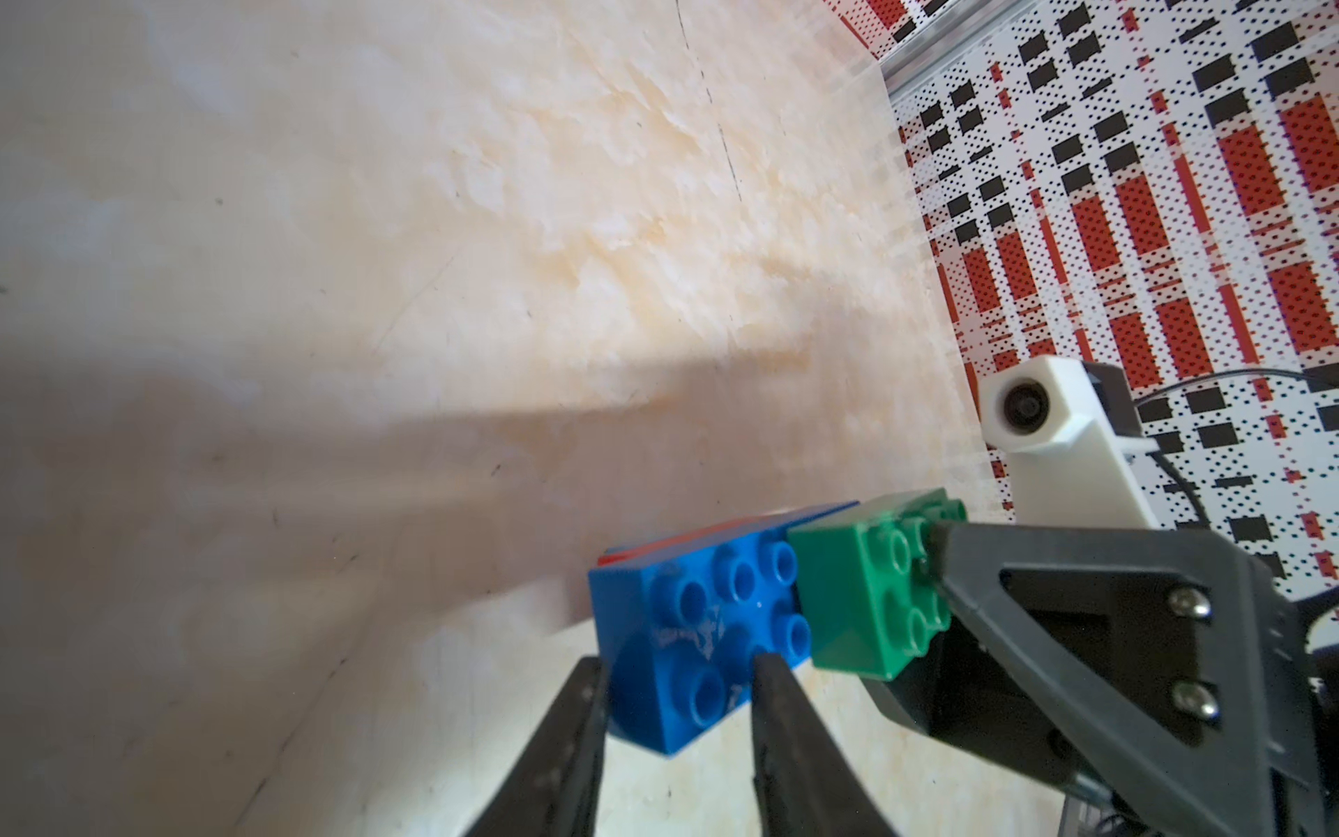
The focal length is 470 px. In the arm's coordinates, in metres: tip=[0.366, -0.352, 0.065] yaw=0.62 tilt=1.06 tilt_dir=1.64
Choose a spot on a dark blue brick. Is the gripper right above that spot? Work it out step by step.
Dark blue brick: pixel (696, 623)
Where the gripper would land: (677, 679)
Error right in the image: about -0.002 m
Error up in the image: about 0.010 m
Image right, in the arm's axes = (cos(yaw), sin(yaw)) = (cos(0.62), sin(0.62)) = (0.814, 0.581)
Image up, in the arm's axes = (-sin(yaw), cos(yaw)) = (-0.581, 0.814)
Move = error right * image right + error up * image up = -0.002 * (0.814, 0.581) + 0.010 * (-0.581, 0.814) = (-0.007, 0.007) m
Target = tip + move = (0.366, -0.352) + (-0.007, 0.007) = (0.359, -0.345) m
Distance to move = sqrt((-0.007)^2 + 0.007^2) = 0.010 m
Lined up (within 0.02 m)? 0.010 < 0.02, so yes
